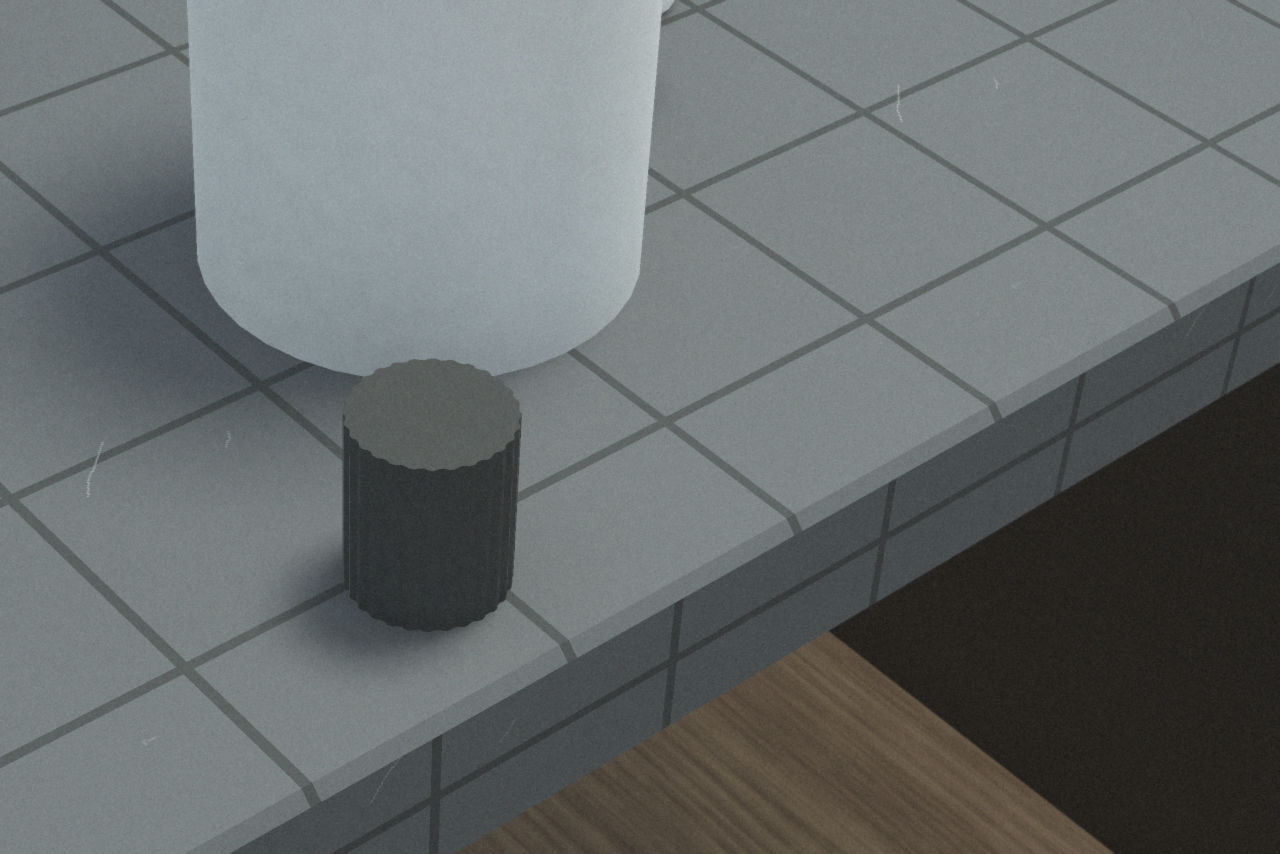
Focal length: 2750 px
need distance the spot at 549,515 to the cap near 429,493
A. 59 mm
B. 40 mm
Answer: B
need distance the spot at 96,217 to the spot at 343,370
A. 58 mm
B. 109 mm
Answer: A
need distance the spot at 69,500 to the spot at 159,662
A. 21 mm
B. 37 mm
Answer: B
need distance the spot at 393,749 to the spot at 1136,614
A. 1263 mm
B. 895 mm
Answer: B
